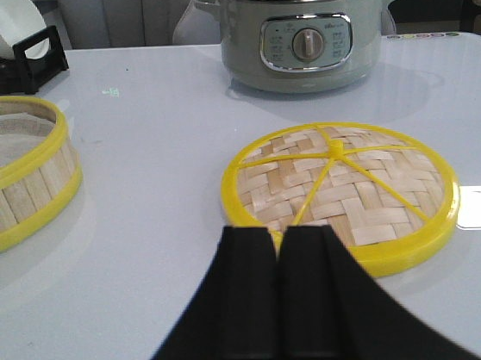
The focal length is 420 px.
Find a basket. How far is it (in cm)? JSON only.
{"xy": [40, 179], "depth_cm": 38.2}
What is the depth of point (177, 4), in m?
1.37
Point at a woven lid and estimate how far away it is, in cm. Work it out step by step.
Position in the image: (365, 179)
Opposite edges: (234, 158), (454, 224)
Apparent span = √((454 − 234)² + (224 − 158)²) = 230 px
Actual span ≈ 21.3 cm
Distance = focal length × actual span ÷ apparent span = 420 × 21.3 ÷ 230 = 38.9 cm
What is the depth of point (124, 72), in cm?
74.2
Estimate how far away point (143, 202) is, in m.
0.41
